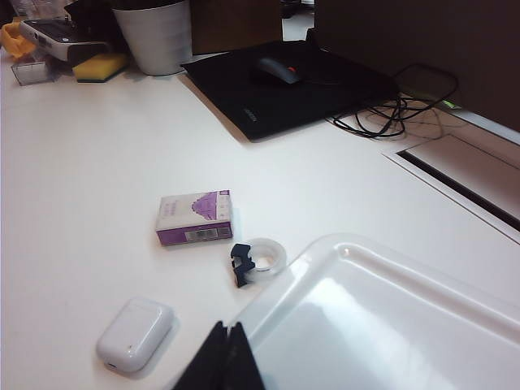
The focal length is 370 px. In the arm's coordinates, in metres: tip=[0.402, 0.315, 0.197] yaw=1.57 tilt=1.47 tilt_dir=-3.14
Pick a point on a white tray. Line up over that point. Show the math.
White tray: pixel (356, 316)
Where the gripper would land: below the image
Error right in the image ≈ 0.074 m
Error up in the image ≈ 0.124 m
Image right, in the arm's axes = (cos(yaw), sin(yaw)) = (cos(1.57), sin(1.57)) = (0.001, 1.000)
Image up, in the arm's axes = (-sin(yaw), cos(yaw)) = (-1.000, 0.001)
Move = error right * image right + error up * image up = 0.074 * (0.001, 1.000) + 0.124 * (-1.000, 0.001) = (-0.124, 0.074) m
Target = tip + move = (0.402, 0.315) + (-0.124, 0.074) = (0.278, 0.389) m
Distance to move = sqrt((-0.124)^2 + 0.074^2) = 0.144 m
Lined up to begin with (within 0.02 m)? 0.144 >= 0.02, so no
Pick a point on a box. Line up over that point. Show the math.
Box: pixel (193, 217)
Where the gripper would land: below the image
Error right in the image ≈ -0.071 m
Error up in the image ≈ 0.223 m
Image right, in the arm's axes = (cos(yaw), sin(yaw)) = (cos(1.57), sin(1.57)) = (0.001, 1.000)
Image up, in the arm's axes = (-sin(yaw), cos(yaw)) = (-1.000, 0.001)
Move = error right * image right + error up * image up = -0.071 * (0.001, 1.000) + 0.223 * (-1.000, 0.001) = (-0.223, -0.071) m
Target = tip + move = (0.402, 0.315) + (-0.223, -0.071) = (0.179, 0.244) m
Distance to move = sqrt((-0.223)^2 + (-0.071)^2) = 0.234 m
Lined up to begin with (within 0.02 m)? 0.234 >= 0.02, so no
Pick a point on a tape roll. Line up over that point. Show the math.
Tape roll: pixel (268, 255)
Where the gripper would land: below the image
Error right in the image ≈ 0.003 m
Error up in the image ≈ 0.187 m
Image right, in the arm's axes = (cos(yaw), sin(yaw)) = (cos(1.57), sin(1.57)) = (0.001, 1.000)
Image up, in the arm's axes = (-sin(yaw), cos(yaw)) = (-1.000, 0.001)
Move = error right * image right + error up * image up = 0.003 * (0.001, 1.000) + 0.187 * (-1.000, 0.001) = (-0.187, 0.003) m
Target = tip + move = (0.402, 0.315) + (-0.187, 0.003) = (0.215, 0.318) m
Distance to move = sqrt((-0.187)^2 + 0.003^2) = 0.187 m
Lined up to begin with (within 0.02 m)? 0.187 >= 0.02, so no
